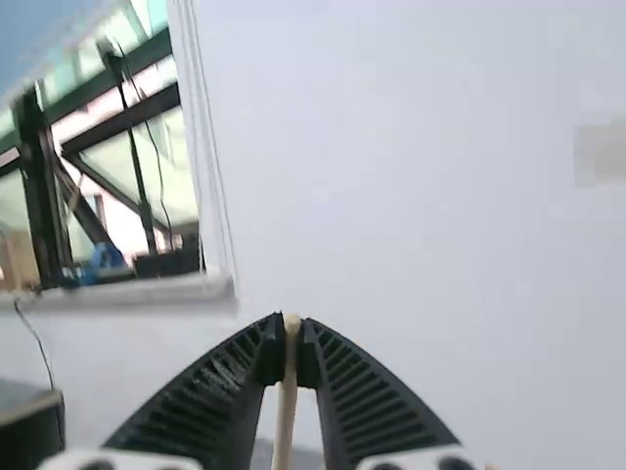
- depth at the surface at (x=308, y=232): 67.6 cm
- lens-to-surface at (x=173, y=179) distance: 104.9 cm
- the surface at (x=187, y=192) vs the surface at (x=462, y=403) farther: the surface at (x=187, y=192)
